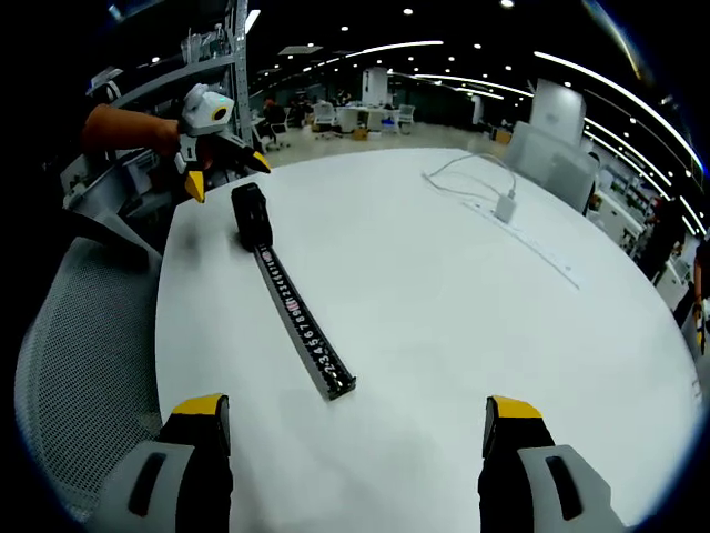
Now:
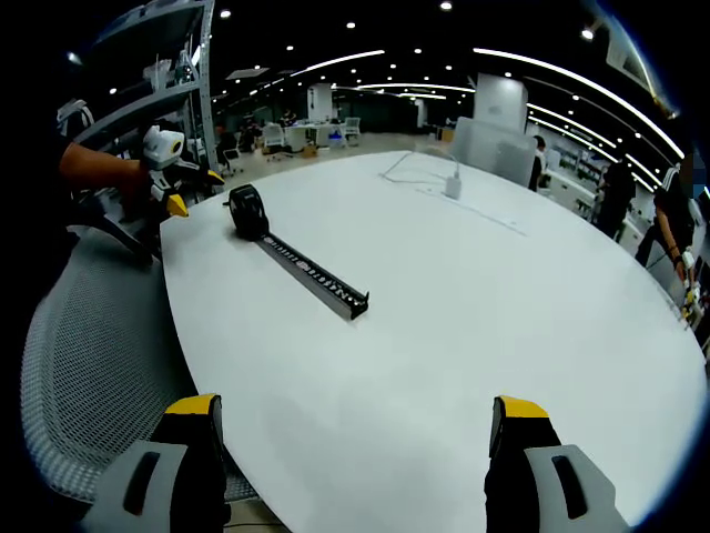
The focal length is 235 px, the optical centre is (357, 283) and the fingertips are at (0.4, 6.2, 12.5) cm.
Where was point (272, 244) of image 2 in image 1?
[268, 264]
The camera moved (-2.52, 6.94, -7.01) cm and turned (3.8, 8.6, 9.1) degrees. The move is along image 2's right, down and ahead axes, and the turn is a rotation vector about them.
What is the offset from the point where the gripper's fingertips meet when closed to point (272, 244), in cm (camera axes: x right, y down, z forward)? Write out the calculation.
Match in image 1: (268, 264)
Lens distortion: small
Corrected for the turn = (268, 264) rotated by (-3.8, -8.6, -9.1) degrees = (224, 297)
Disparity in y = 297 - 244 = 53 px
Pixels from centre = 297 - 283 = 14 px
Depth = (focal length * move down - pixels from centre * move ahead) / disparity = (235 * 6.94 - 14 * (-7.01)) / 53 = (1630.9 - (-98.14)) / 53 = 1729.04 / 53 = 32.6 cm
Right of the camera ≈ -12.5 cm
Down from the camera ≈ -5.6 cm
From the fingertips = (right, down, depth) - fingertips = (-12.5, -5.6, 32.6) - (0.4, 6.2, 12.5) = (-12.9, -11.8, 20.1) cm
Between the fingers? no
